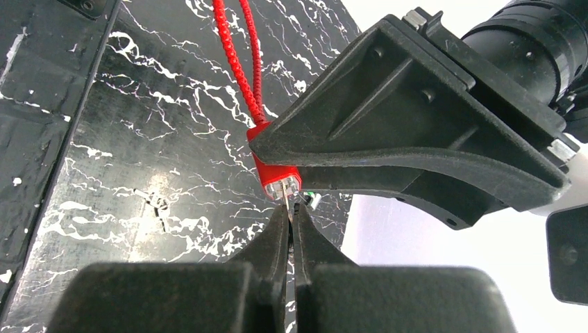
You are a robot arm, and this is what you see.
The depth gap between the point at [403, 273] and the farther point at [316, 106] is 10.6 centimetres.
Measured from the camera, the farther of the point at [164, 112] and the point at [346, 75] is the point at [164, 112].
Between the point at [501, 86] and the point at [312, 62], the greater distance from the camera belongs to the point at [312, 62].
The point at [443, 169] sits 12.3 centimetres from the camera.
